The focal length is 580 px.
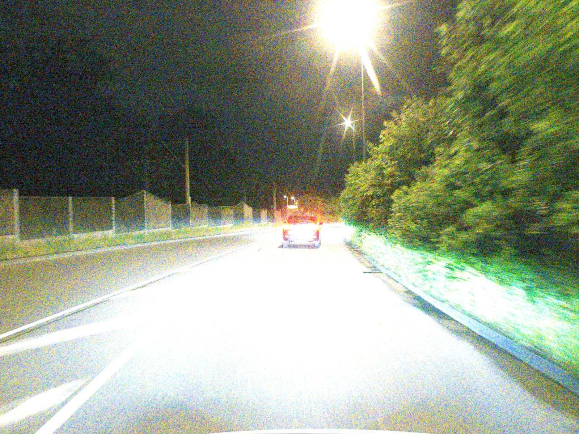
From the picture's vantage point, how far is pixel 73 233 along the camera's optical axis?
24121 mm

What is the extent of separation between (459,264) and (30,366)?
272 inches

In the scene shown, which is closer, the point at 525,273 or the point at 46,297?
the point at 525,273

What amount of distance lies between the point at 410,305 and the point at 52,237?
1699 cm

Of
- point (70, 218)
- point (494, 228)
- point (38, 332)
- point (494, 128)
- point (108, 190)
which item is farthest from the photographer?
point (108, 190)

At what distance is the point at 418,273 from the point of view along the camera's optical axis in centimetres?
1232

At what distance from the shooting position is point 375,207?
2431cm

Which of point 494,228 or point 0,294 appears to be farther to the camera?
point 0,294

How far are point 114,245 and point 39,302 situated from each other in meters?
15.9

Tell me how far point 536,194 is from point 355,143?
188 ft

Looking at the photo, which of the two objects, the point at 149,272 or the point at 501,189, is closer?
the point at 501,189

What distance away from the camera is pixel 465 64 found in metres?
10.2

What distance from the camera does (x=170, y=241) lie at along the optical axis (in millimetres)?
33393

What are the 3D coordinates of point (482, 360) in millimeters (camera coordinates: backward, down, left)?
(-6374, 1497, -2117)

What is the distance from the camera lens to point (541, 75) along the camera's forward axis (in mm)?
5723

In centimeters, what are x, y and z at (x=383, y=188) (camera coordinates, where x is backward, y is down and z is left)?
(-2183, -101, -353)

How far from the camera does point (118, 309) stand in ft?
31.9

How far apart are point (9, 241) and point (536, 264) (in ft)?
56.5

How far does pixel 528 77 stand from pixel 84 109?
7042 cm

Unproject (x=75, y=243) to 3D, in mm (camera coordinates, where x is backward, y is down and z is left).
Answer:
(-23639, 1022, 8615)

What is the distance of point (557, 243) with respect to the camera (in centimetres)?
660

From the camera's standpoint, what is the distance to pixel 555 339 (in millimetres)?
5791

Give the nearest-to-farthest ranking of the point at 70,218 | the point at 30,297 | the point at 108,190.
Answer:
the point at 30,297
the point at 70,218
the point at 108,190
